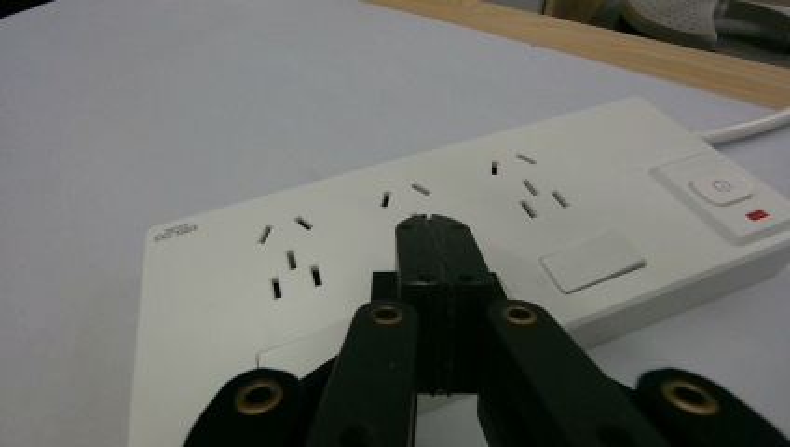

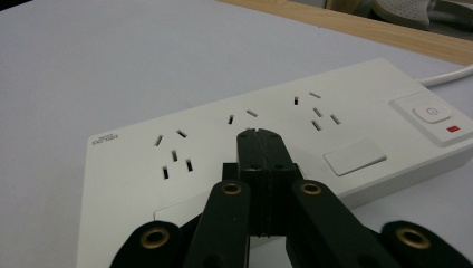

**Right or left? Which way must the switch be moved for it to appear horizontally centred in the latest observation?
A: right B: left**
B

